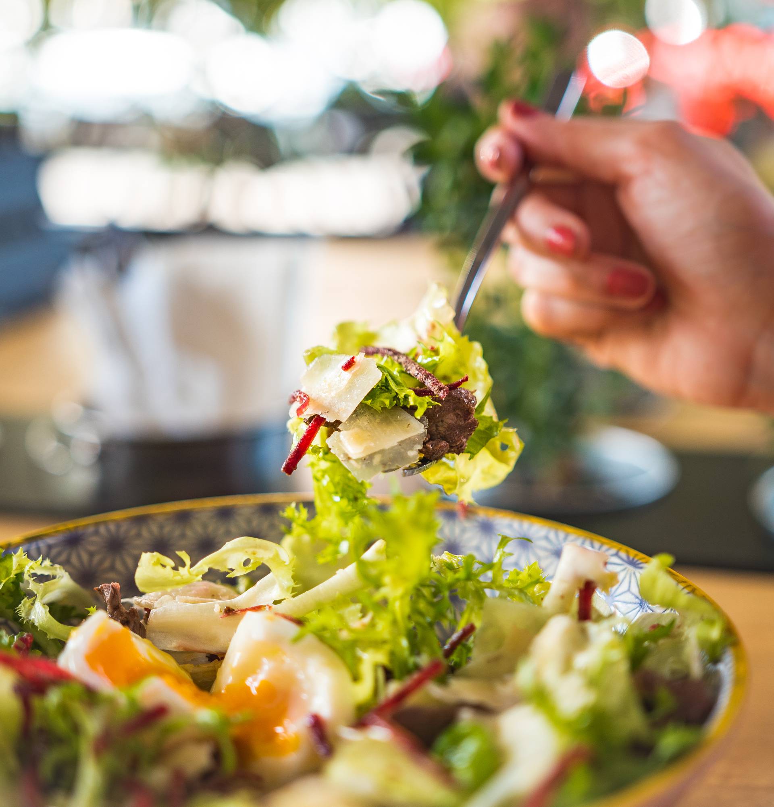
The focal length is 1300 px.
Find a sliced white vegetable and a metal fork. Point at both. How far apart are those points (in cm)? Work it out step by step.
Sliced white vegetable: at (223, 629), depth ≈ 32.0 cm
Metal fork: at (500, 219), depth ≈ 45.0 cm
Difference in the image plane ≈ 14.4 cm
Depth difference = 45.0 - 32.0 = 13.0 cm
Distance = √(difference in the image plane² + depth difference²) = √(14.4² + 13.0²) = 19.4 cm
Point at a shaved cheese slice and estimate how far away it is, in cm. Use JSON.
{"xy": [377, 440], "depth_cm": 32.3}
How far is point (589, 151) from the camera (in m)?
0.487
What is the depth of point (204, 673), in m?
0.317
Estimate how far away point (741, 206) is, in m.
0.484
